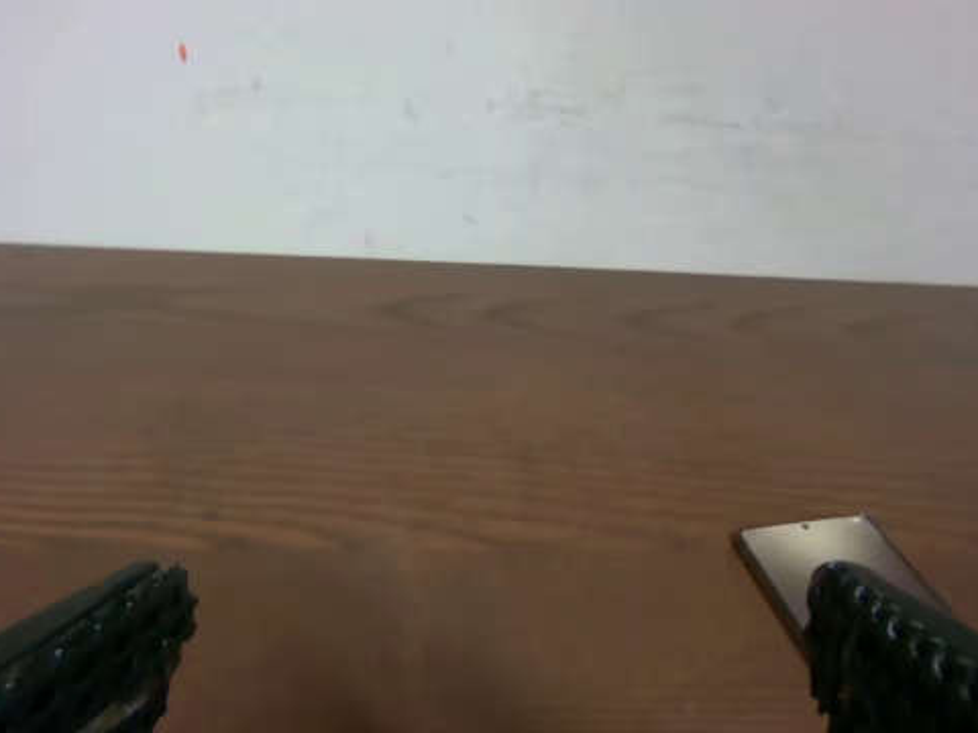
(1) The gripper must shift which way to line up with the phone at (787, 548), left or right?
A) right
B) left
Solution: A
(2) Estimate the camera's range to the phone at (787, 548).
A) 0.171 m
B) 0.640 m
C) 0.331 m
D) 1.239 m
Solution: C
